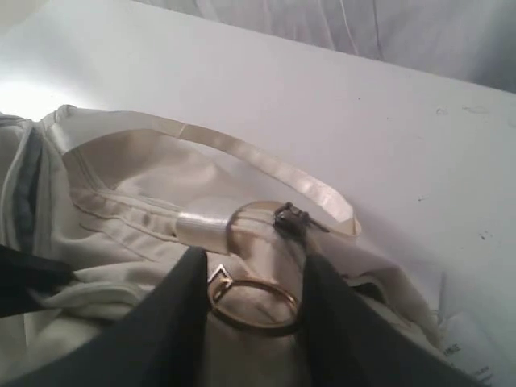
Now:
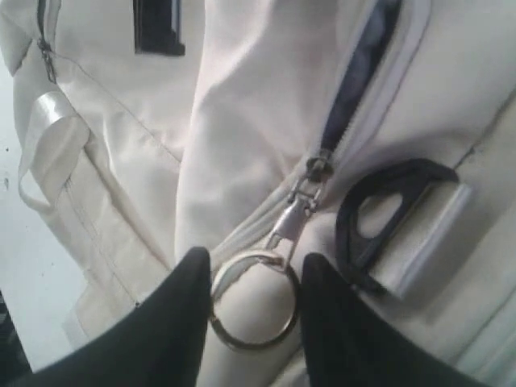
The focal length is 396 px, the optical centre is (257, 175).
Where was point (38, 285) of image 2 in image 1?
out of view
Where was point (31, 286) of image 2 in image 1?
out of view
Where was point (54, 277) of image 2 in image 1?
out of view
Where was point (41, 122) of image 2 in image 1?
out of view
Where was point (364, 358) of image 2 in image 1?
on the gripper
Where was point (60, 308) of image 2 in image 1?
out of view
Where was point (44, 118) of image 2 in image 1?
out of view
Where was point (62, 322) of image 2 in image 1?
out of view
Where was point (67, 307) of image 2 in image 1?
out of view
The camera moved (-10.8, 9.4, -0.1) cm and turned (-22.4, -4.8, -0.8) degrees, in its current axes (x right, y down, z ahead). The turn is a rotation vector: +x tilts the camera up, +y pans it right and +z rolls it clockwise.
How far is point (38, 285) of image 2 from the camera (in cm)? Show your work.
Match in image 1: out of view, so can't triangulate
Depth by eye ≈ 42.2 cm
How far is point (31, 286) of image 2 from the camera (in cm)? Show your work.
Match in image 1: out of view, so can't triangulate
Depth by eye ≈ 42.5 cm
